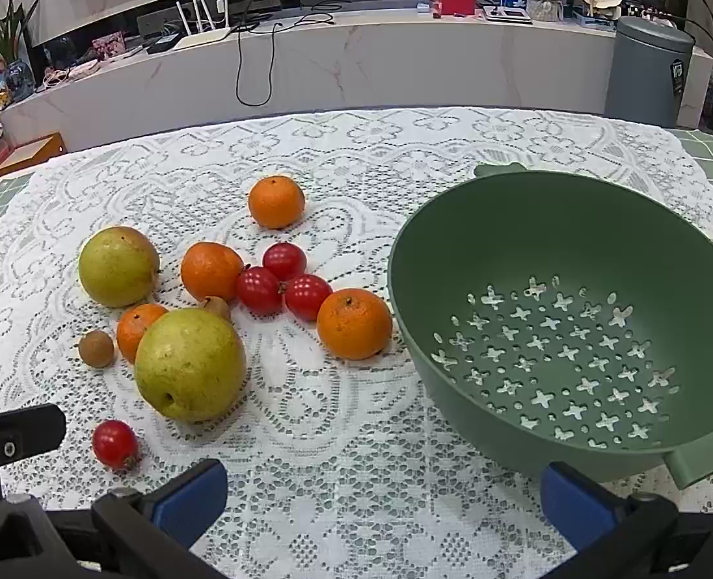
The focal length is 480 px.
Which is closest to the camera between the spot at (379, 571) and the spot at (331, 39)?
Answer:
the spot at (379, 571)
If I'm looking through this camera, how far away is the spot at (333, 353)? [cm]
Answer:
28.9 centimeters
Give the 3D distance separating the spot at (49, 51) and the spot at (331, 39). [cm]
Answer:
139.8 centimeters
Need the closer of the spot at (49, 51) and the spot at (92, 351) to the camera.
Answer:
the spot at (92, 351)
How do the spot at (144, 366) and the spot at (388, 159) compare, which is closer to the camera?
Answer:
the spot at (144, 366)
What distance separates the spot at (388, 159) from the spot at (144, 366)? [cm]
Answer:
32.0 centimeters
